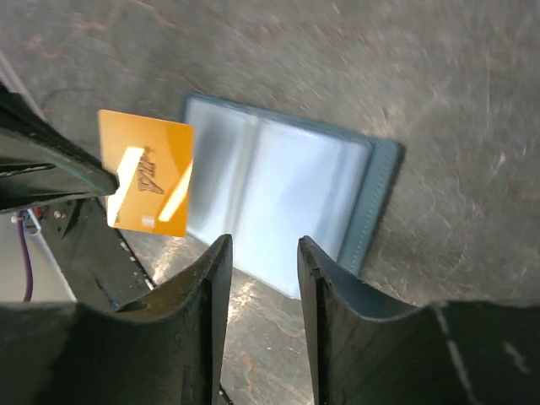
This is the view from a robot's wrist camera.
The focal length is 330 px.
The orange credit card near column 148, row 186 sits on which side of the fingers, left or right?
left

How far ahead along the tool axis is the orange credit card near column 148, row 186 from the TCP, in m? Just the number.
0.058

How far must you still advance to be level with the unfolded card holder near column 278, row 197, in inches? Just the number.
1.8

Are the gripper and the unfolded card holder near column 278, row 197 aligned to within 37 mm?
yep

